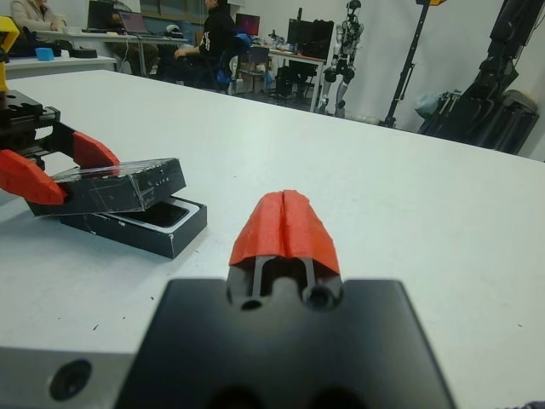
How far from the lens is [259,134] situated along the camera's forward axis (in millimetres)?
450

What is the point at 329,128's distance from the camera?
1.769 ft

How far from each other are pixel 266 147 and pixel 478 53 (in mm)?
3119

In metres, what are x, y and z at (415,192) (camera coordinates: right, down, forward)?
(0.179, -0.038, 0.338)

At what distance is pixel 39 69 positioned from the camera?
824mm

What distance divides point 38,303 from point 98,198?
0.07 meters

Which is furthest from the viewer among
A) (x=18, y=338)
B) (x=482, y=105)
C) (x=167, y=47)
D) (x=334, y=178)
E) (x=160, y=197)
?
(x=167, y=47)

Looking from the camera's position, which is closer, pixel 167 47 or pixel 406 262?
pixel 406 262

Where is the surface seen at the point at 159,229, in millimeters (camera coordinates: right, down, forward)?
(-86, 6, 181)

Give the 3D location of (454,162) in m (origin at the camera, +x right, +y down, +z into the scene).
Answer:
(0.315, -0.106, 0.459)

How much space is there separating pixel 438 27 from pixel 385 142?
2891 mm

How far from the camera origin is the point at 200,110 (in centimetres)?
52.5

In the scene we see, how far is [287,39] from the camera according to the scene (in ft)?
9.85

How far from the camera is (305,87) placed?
128.62 inches

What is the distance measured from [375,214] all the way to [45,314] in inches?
11.15

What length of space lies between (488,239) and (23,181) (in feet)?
1.35

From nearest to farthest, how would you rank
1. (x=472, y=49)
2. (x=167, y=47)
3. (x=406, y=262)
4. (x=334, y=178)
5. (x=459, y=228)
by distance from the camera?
(x=406, y=262)
(x=459, y=228)
(x=334, y=178)
(x=472, y=49)
(x=167, y=47)

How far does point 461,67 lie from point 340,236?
321.6cm

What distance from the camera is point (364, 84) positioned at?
2.92m

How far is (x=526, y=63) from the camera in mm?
2057

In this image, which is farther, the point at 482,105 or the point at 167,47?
the point at 167,47

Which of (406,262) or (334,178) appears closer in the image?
(406,262)

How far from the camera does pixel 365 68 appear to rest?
2.84 meters
